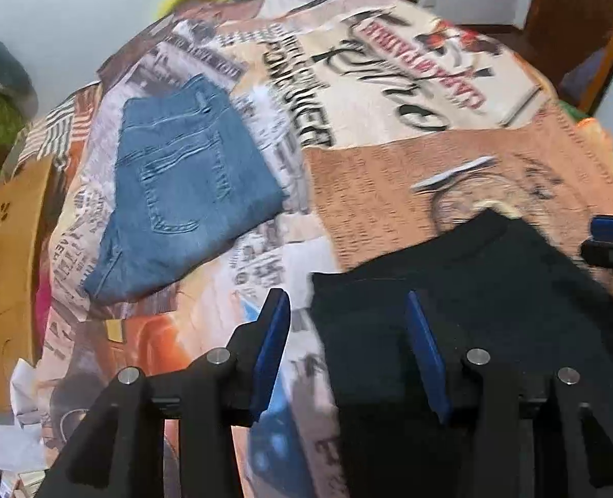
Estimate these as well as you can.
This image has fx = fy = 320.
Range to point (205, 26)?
roughly 46.6 cm
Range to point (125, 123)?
roughly 38.2 cm
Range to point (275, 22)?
roughly 48.0 cm
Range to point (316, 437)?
roughly 17.0 cm
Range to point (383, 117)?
roughly 32.7 cm
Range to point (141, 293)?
roughly 29.8 cm
